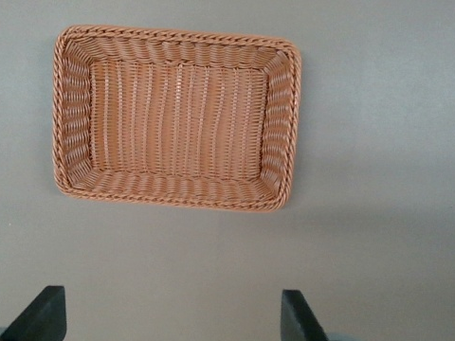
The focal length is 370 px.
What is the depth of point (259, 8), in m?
0.555
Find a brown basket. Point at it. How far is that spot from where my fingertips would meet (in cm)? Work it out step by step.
Where the fingertips would meet: at (174, 309), depth ≈ 16.4 cm
Brown basket: at (180, 118), depth ≈ 57.5 cm
Ahead = object depth - fingertip depth = 57.5 - 16.4 = 41.1 cm
Right of the fingertips ≈ -1.6 cm
Down from the fingertips ≈ -14.3 cm
Straight-line distance = √(ahead² + right² + down²) = √(41.1² + (-1.6)² + (-14.3)²) = 43.5 cm
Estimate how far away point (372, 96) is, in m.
0.571
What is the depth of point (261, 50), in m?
0.517
